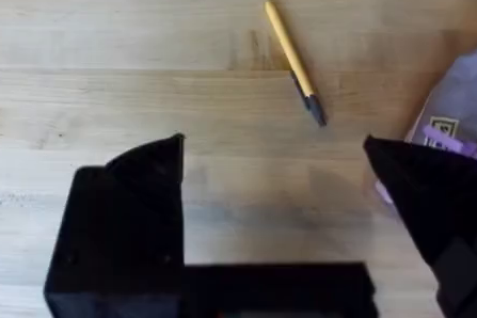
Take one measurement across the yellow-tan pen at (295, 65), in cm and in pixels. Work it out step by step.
True size ≈ 14.6 cm
Endpoints: (267, 1), (322, 126)
Apparent size = √((322 - 267)² + (126 - 1)²) = 137 px
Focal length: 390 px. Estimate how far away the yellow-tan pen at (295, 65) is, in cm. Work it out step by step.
Distance = focal length · true size / apparent size = 390 · 14.6 / 137 = 41.6 cm
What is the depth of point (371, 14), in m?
0.416
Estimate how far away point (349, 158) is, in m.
0.385
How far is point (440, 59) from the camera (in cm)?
39.8
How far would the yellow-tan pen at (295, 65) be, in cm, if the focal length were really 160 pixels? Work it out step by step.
Distance = focal length · true size / apparent size = 160 · 14.6 / 137 = 17.1 cm
